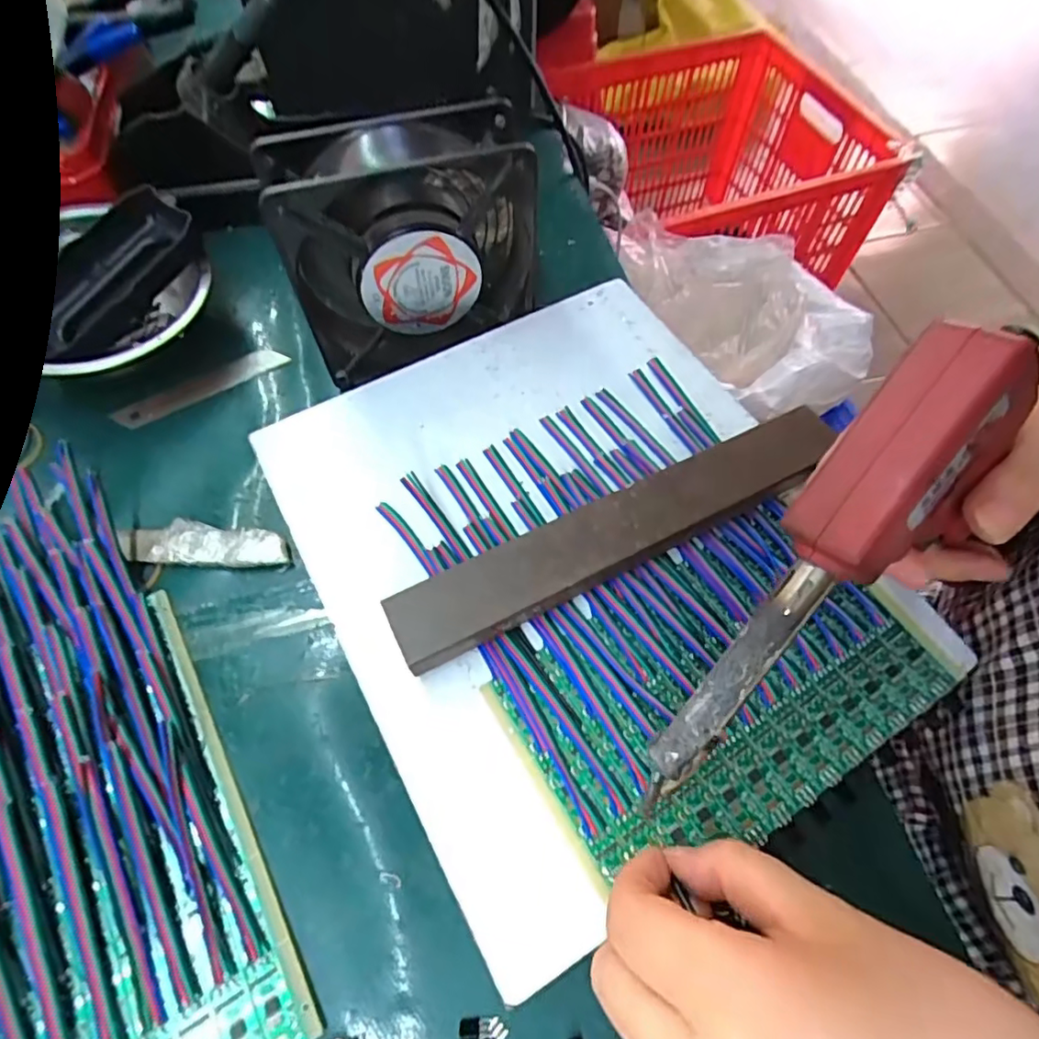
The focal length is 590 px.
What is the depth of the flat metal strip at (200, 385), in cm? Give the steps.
Edges: (117, 424), (282, 353)
Real span ~ 10.3 cm
Span in the image = sqrt((282 - 117)**2 + (424 - 353)**2) = 180 px
Depth = focal length * real span / span in the image = 590 * 10.3 / 180 = 33.8 cm
